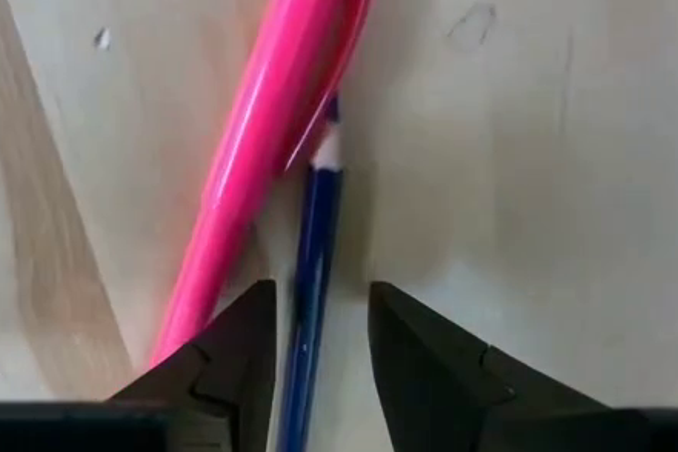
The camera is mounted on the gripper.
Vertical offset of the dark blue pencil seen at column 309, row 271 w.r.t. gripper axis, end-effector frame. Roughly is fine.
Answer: Up by 1 centimeter
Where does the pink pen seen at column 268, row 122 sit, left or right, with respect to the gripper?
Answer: Left
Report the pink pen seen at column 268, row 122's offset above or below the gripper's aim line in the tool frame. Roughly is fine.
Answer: Up by 4 centimeters
